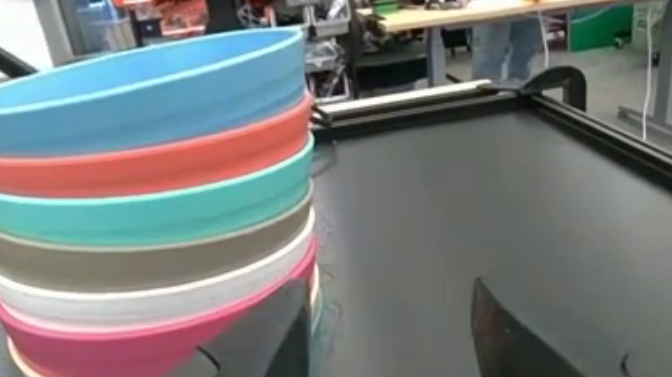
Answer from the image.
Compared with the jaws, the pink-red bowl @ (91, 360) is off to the left.
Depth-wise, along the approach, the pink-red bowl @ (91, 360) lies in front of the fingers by 3 in.
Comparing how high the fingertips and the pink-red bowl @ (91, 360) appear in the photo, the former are higher.
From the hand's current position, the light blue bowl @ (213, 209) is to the left.
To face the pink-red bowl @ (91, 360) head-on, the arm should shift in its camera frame down.
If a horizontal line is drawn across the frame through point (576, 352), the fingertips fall above it.
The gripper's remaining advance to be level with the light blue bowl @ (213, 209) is 4 in.
